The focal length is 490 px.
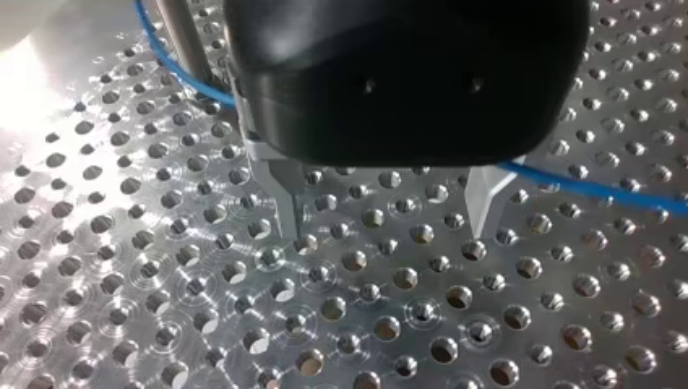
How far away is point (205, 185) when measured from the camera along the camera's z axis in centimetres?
20.8

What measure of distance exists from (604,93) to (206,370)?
0.203 m

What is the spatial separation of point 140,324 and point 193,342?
2.1 cm

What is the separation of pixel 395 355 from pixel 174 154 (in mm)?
128

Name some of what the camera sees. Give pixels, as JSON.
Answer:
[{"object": "blue cable", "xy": [599, 190]}]

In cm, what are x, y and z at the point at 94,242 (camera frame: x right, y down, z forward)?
(-10.0, 1.3, 19.5)

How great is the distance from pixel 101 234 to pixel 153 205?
0.073ft

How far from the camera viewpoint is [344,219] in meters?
0.195

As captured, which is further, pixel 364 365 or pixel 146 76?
pixel 146 76

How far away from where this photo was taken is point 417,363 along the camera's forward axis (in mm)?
164

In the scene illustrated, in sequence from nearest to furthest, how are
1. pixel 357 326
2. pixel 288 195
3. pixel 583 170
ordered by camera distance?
1. pixel 288 195
2. pixel 357 326
3. pixel 583 170

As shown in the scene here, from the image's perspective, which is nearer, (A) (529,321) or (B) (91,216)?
(A) (529,321)

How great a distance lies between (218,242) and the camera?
0.192m

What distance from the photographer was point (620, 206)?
0.630 feet

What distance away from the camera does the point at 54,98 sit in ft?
0.782

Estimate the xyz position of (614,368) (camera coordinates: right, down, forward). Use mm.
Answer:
(86, 52, 160)

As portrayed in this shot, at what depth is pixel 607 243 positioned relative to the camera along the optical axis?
0.602 ft

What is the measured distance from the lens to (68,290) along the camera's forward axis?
0.603ft
